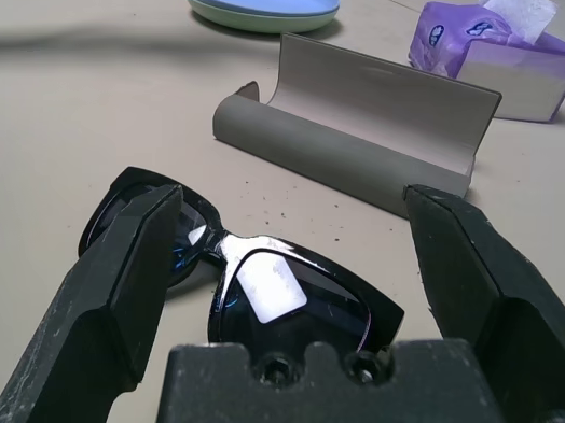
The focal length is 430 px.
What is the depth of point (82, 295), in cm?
7.9
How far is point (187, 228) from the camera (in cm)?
18.2
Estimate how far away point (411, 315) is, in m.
0.176
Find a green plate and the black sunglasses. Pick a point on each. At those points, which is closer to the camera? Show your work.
Green plate: pixel (257, 19), depth ~ 45.1 cm
Black sunglasses: pixel (265, 279), depth ~ 15.9 cm
Comparison: 15.9 < 45.1
Closer: black sunglasses
